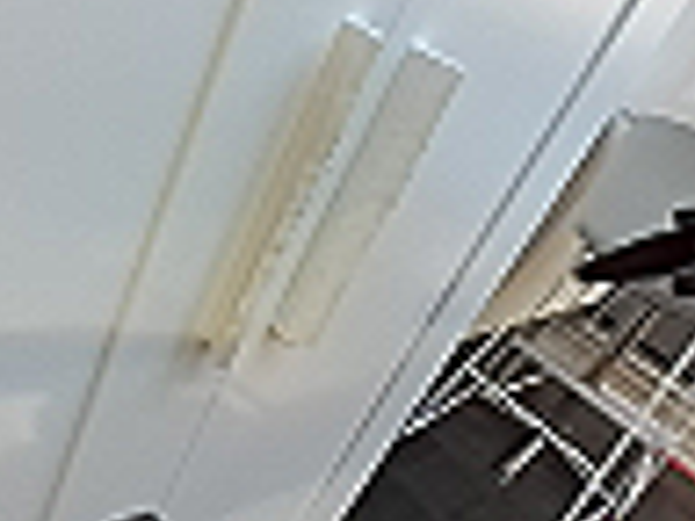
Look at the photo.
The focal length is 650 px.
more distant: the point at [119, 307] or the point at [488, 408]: point at [488, 408]
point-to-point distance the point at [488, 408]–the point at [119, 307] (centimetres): 231.9
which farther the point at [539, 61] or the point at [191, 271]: point at [539, 61]
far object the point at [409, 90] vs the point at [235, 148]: point at [409, 90]
